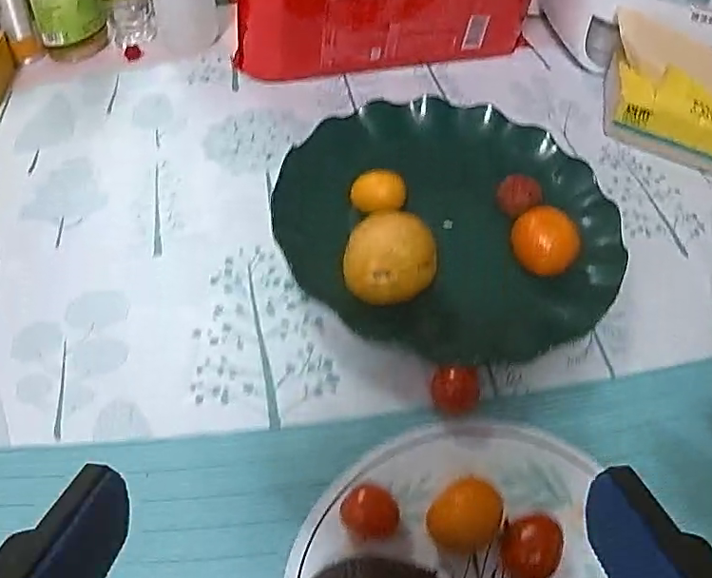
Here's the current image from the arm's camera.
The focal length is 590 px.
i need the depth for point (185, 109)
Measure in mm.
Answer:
476 mm.
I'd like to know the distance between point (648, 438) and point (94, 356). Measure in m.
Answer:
0.340 m.
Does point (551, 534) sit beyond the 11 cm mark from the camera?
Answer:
Yes.
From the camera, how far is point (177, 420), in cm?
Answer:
30.9 cm.
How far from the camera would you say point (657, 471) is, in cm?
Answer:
30.1 cm.
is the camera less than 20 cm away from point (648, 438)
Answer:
No.
